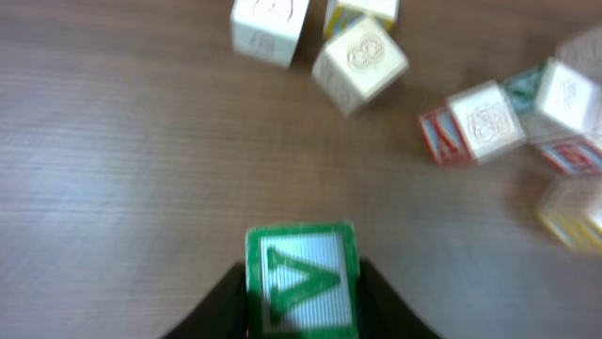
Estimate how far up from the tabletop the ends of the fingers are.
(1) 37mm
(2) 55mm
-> (2) 55mm
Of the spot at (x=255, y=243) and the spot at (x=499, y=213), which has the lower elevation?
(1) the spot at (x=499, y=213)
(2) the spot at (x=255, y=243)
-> (1) the spot at (x=499, y=213)
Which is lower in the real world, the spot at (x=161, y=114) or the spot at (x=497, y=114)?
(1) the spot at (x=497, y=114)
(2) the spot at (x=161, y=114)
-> (2) the spot at (x=161, y=114)
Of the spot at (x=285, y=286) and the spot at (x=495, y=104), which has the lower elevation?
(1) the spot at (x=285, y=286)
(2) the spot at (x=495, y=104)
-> (2) the spot at (x=495, y=104)
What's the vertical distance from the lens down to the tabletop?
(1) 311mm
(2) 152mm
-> (2) 152mm
